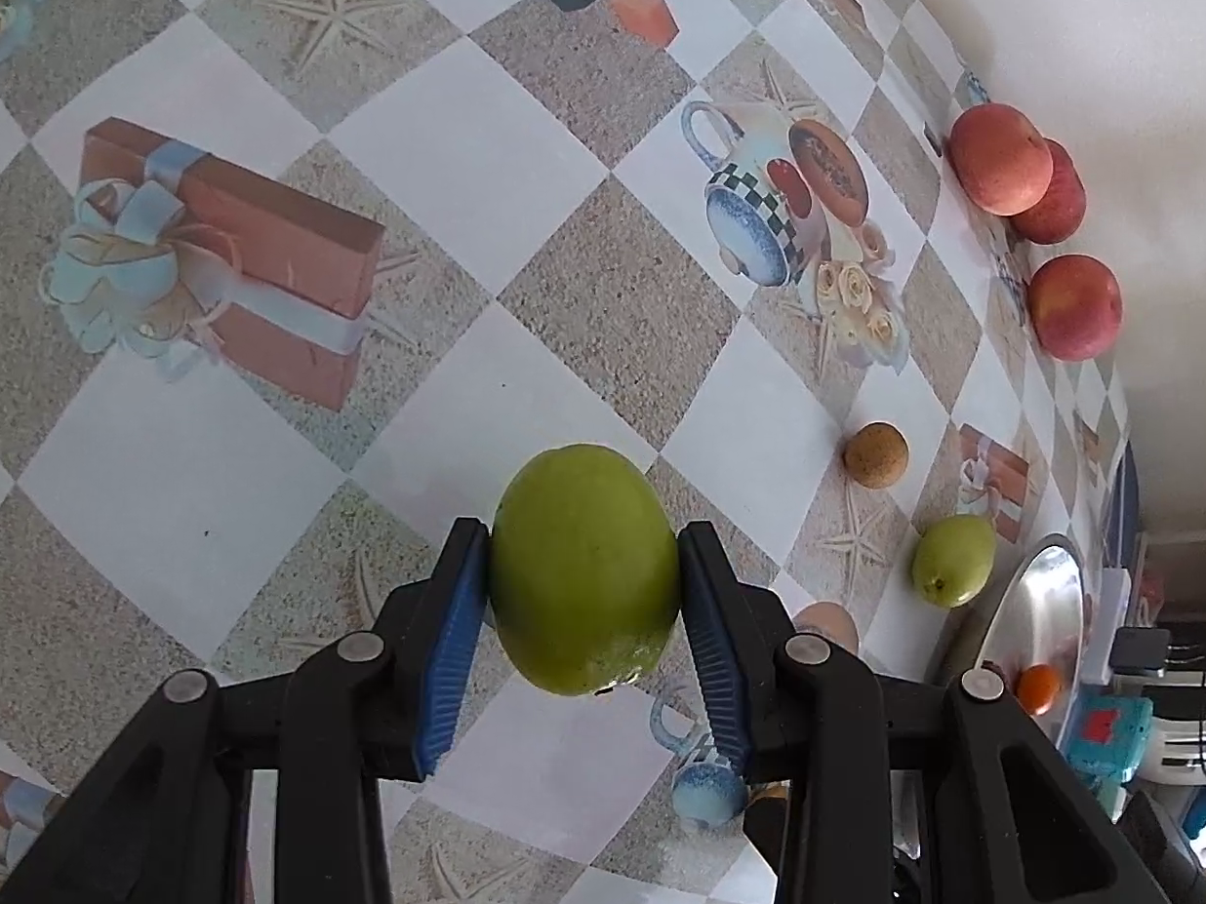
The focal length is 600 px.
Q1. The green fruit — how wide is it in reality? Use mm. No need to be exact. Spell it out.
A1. Thirty-four millimetres.

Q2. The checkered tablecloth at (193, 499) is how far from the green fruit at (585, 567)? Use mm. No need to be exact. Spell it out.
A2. Ninety-four millimetres.

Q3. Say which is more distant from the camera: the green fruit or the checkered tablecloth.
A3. The checkered tablecloth.

